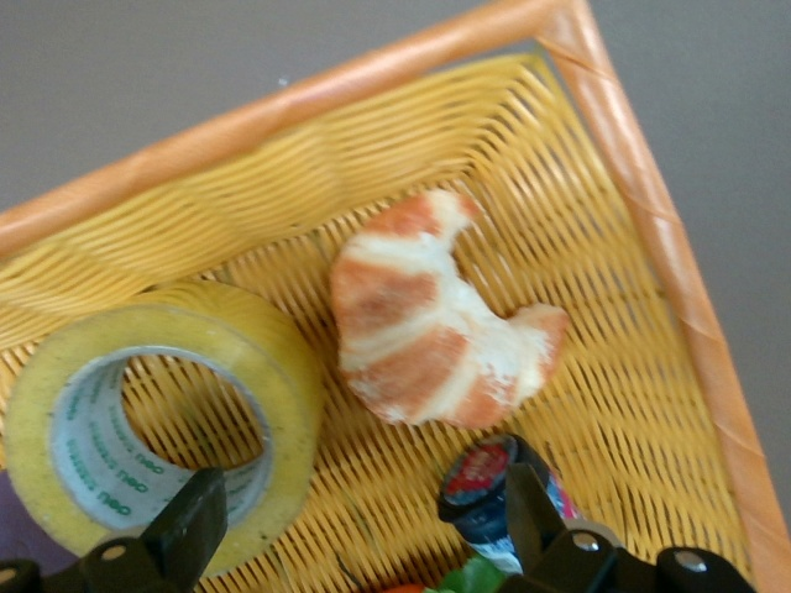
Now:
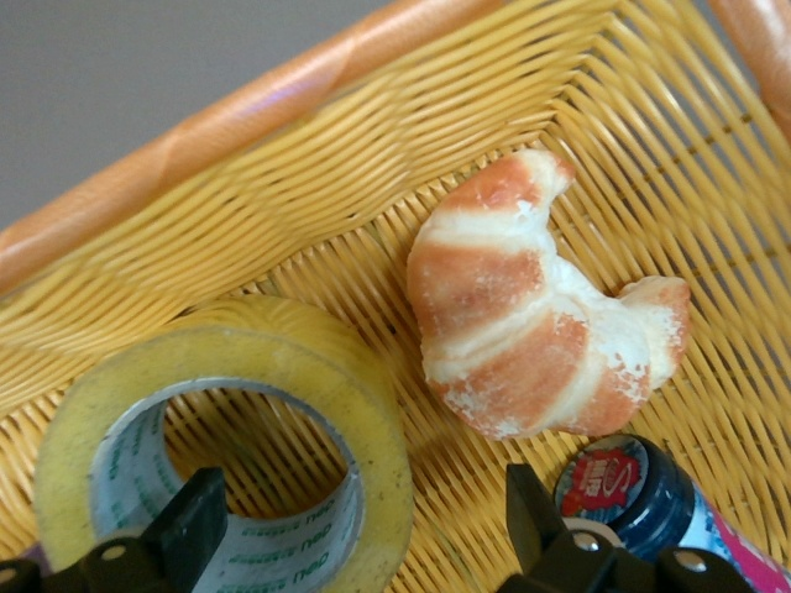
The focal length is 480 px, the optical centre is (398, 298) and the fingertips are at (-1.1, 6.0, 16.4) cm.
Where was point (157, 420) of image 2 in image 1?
[116, 377]
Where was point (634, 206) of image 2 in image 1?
[532, 244]
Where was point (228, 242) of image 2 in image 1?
[187, 237]
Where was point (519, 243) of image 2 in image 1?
[418, 267]
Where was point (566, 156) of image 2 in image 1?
[480, 195]
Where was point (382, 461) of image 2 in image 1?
[289, 428]
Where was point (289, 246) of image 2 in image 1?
[242, 244]
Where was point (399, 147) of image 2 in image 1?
[334, 176]
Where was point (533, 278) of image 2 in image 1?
[426, 296]
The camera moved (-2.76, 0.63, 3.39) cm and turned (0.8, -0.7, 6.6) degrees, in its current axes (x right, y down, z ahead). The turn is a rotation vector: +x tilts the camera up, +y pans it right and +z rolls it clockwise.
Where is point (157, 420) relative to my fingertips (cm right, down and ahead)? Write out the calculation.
Match in image 1: (116, 377)
Lens distortion: small
Without the rotation = (116, 377) rotated by (-0.8, 0.7, -6.6) degrees = (134, 415)
Shift in x = 134 − 157 = -23 px
Pixels from centre = 134 − 398 = -264 px
Depth = (focal length × move right − pixels from centre × move ahead) / shift = (480 × (-2.76) − (-264) × 3.39) / (-23) = (-1324.8 − (-894.96)) / (-23) = -429.84 / (-23) = 18.7 cm
Right of the camera = (x − centre x) × depth / focal length = (157 − 398) × 18.7 / 480 = -9.4 cm
Down from the camera = (y − centre y) × depth / focal length = (420 − 298) × 18.7 / 480 = 4.8 cm
From the fingertips = (right, down, depth) − fingertips = (-9.4, 4.8, 18.7) − (-1.1, 6.0, 16.4) = (-8.3, -1.2, 2.3) cm
If I closed now, would that point be between the fingertips? no
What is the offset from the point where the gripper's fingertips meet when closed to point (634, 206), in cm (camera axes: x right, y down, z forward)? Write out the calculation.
Match in image 1: (532, 244)
Lens distortion: small
Without the rotation = (532, 244) rotated by (-0.8, 0.7, -6.6) degrees = (531, 235)
Shift in x = 531 − 634 = -103 px
Pixels from centre = 531 − 398 = 133 px
Depth = (focal length × move right − pixels from centre × move ahead) / shift = (480 × (-2.76) − 133 × 3.39) / (-103) = (-1324.8 − 450.87) / (-103) = -1775.67 / (-103) = 17.2 cm
Right of the camera = (x − centre x) × depth / focal length = (634 − 398) × 17.2 / 480 = 8.5 cm
Down from the camera = (y − centre y) × depth / focal length = (206 − 298) × 17.2 / 480 = -3.3 cm
From the fingertips = (right, down, depth) − fingertips = (8.5, -3.3, 17.2) − (-1.1, 6.0, 16.4) = (9.6, -9.3, 0.8) cm
If I closed now, would that point be between the fingertips? no
